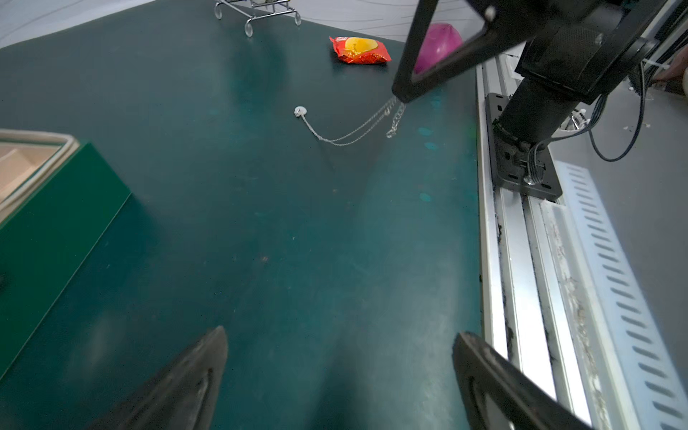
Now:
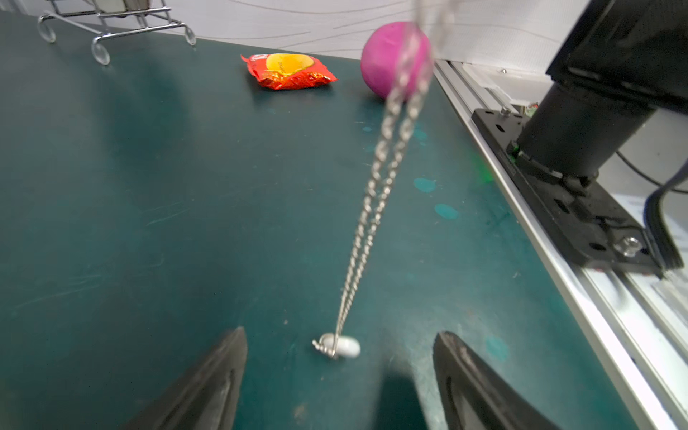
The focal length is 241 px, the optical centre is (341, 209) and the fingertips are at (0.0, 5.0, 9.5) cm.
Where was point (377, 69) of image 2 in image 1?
[417, 56]
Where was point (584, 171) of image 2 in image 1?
[535, 139]
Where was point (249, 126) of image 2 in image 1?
[325, 87]
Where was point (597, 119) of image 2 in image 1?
[541, 103]
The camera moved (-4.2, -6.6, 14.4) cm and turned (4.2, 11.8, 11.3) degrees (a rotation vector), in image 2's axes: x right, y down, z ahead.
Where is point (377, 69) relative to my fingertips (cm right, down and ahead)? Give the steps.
Same point in image 1: (417, 56)
Lens distortion: small, but non-square pixels can throw off triangulation
Depth by eye ≈ 25.3 cm
Right of the camera ≈ 3.8 cm
Down from the camera ≈ -13.8 cm
From the fingertips = (right, down, depth) − fingertips = (3.8, -13.8, 25.3) − (0.0, 5.0, 9.5) = (3.8, -18.8, 15.8) cm
Between the fingers? no
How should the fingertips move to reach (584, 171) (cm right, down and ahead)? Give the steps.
Same point in image 1: (535, 139)
Lens distortion: small
With the camera's turn undone = (535, 139) rotated by (-4.2, -11.8, -11.3) degrees = (449, 138)
Parallax in x = 449 − 584 = -135 px
Pixels from centre = 449 − 341 = 108 px
Depth = (focal length × move right − pixels from centre × move ahead) / parallax = (241 × (-4.2) − 108 × 14.4) / (-135) = (-1012.2 − 1555.2) / (-135) = -2567.4 / (-135) = 19.0 cm
Right of the camera ≈ 19.3 cm
Down from the camera ≈ -2.8 cm
From the fingertips = (right, down, depth) − fingertips = (19.3, -2.8, 19.0) − (0.0, 5.0, 9.5) = (19.3, -7.8, 9.5) cm
Between the fingers? no
